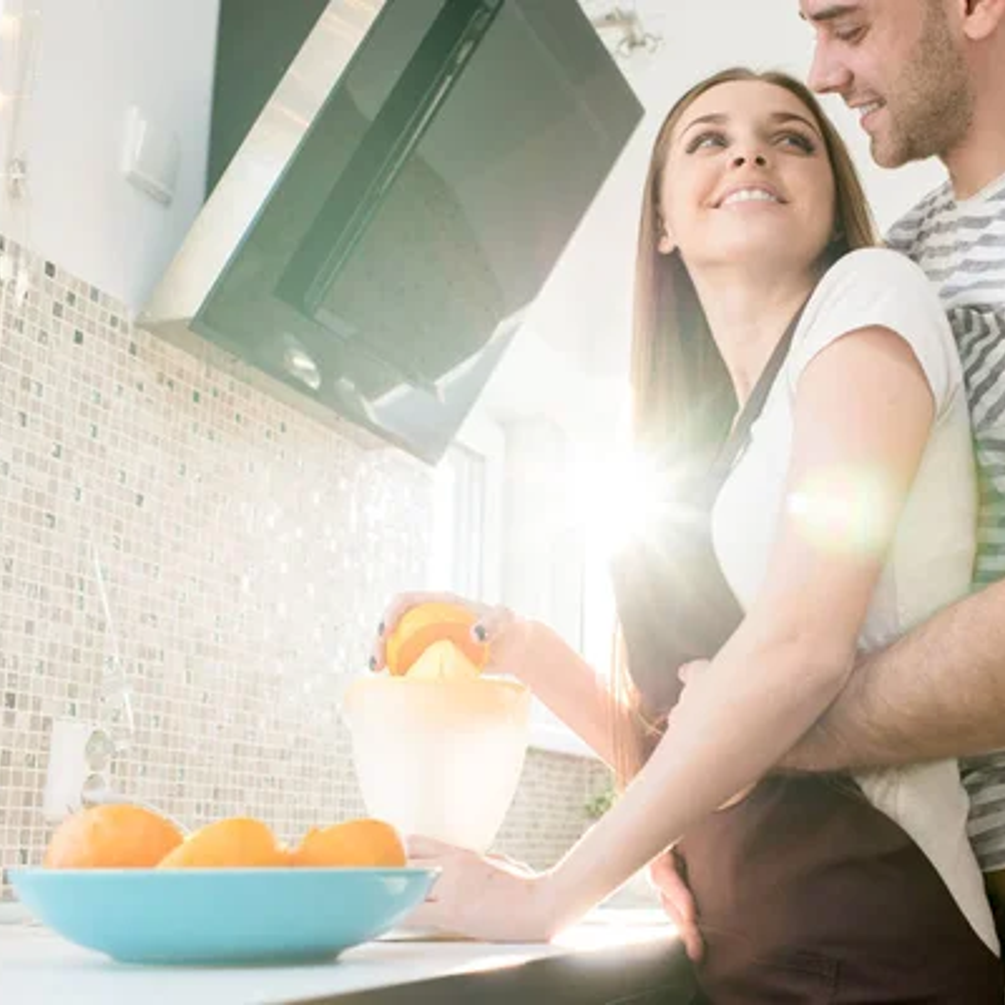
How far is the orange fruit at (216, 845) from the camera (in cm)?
76.3
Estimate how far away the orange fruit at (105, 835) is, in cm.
77.4
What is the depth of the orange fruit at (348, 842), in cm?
80.6
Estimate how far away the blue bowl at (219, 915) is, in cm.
73.9
